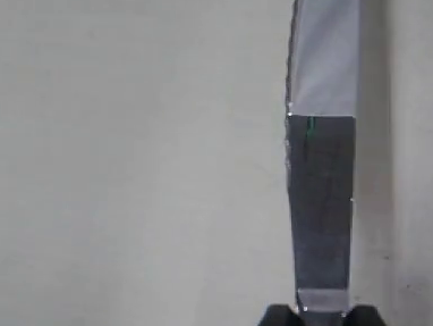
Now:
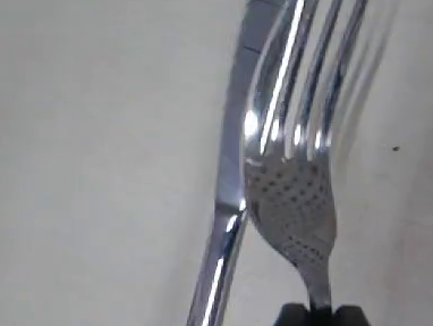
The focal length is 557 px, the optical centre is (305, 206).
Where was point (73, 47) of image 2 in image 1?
[199, 92]
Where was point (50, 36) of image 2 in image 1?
[177, 88]
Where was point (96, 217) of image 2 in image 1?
[237, 257]
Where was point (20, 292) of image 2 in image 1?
out of view
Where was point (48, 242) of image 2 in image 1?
[191, 292]
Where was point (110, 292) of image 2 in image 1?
out of view
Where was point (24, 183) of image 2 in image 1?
[163, 235]
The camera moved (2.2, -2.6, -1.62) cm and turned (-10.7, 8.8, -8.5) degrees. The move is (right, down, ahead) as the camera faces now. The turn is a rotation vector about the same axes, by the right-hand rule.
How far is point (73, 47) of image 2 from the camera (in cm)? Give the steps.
Same point in image 1: (199, 92)
Lens distortion: small
Corrected for the turn = (199, 92) rotated by (10.7, -8.8, 8.5) degrees = (126, -53)
Parallax in y = -53 - 47 = -100 px
Pixels from centre = -53 - 206 = -259 px
Depth = (focal length × move down - pixels from centre × move ahead) / parallax = (557 × (-2.6) - (-259) × (-1.62)) / (-100) = (-1448.2 - 419.58) / (-100) = -1867.78 / (-100) = 18.7 cm
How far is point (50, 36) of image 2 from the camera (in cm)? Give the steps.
Same point in image 1: (177, 88)
Lens distortion: small
Corrected for the turn = (177, 88) rotated by (10.7, -8.8, 8.5) degrees = (101, -62)
Parallax in y = -62 - 36 = -98 px
Pixels from centre = -62 - 206 = -268 px
Depth = (focal length × move down - pixels from centre × move ahead) / parallax = (557 × (-2.6) - (-268) × (-1.62)) / (-98) = (-1448.2 - 434.16) / (-98) = -1882.36 / (-98) = 19.2 cm
